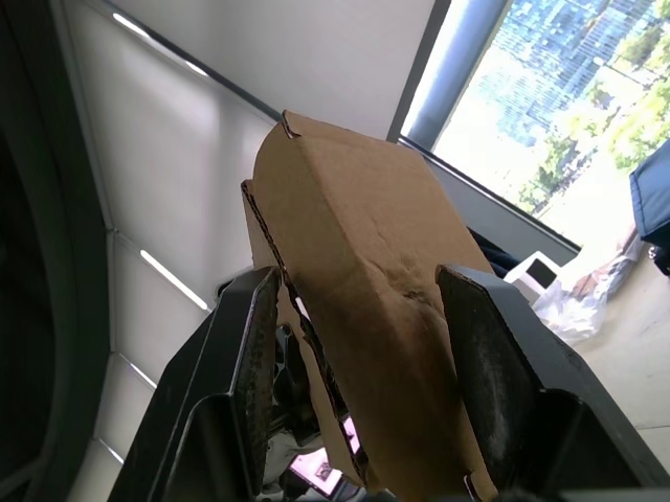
Compared with the point at (332, 272), is the point at (192, 409) farther from the camera? (yes/no)
No.
So how far away from us is the point at (381, 167) in this picture?
Approximately 13.0 cm.
Of the two, the point at (588, 331) and the point at (469, 343), which is closest to the camera?
The point at (469, 343).
Kindly provide the distance between the point at (425, 469) and the point at (588, 331).
Approximately 60.5 cm.
What is the distance between the camera and the point at (594, 325)?
Approximately 57.3 cm.
